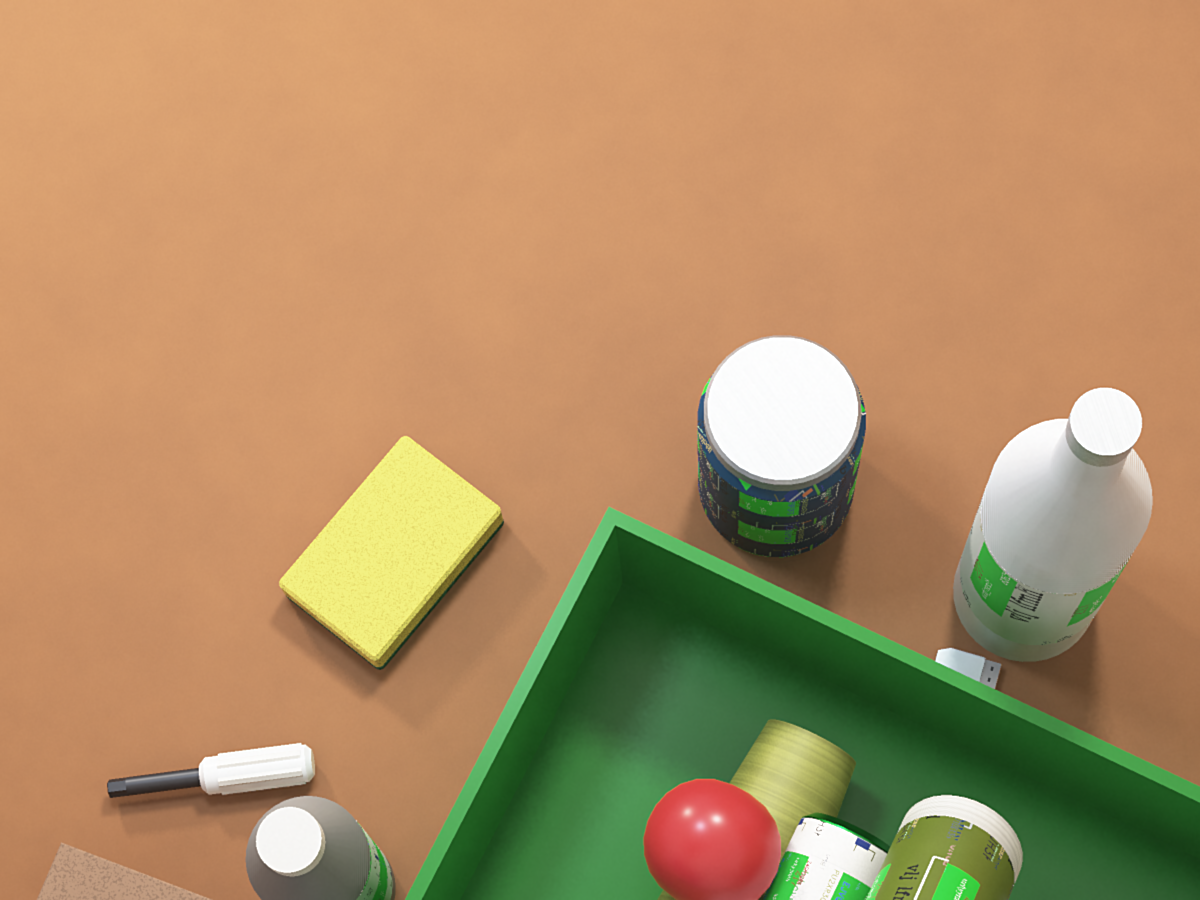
### The sponge located at <392, 552> — depth?
[1] 0.65 m
[2] 1.39 m
[2] 1.39 m

### Which would the camera see as farther away: point <957, 769> or the bottle located at <1054, 529>?
[1] the bottle located at <1054, 529>
[2] point <957, 769>
[2] point <957, 769>

### Find the depth of point <1034, 558>.
[1] 9.63 m
[2] 4.82 m
[3] 2.41 m
[4] 1.21 m
[4] 1.21 m

### Find the depth of point <701, 850>.
[1] 1.23 m
[2] 0.62 m
[3] 0.31 m
[1] 1.23 m

### I'm wondering how far the screwdriver located at <228, 773> is from the plug located at <970, 665>.
[1] 0.62 m
[2] 0.98 m
[3] 0.39 m
[4] 0.25 m
[3] 0.39 m

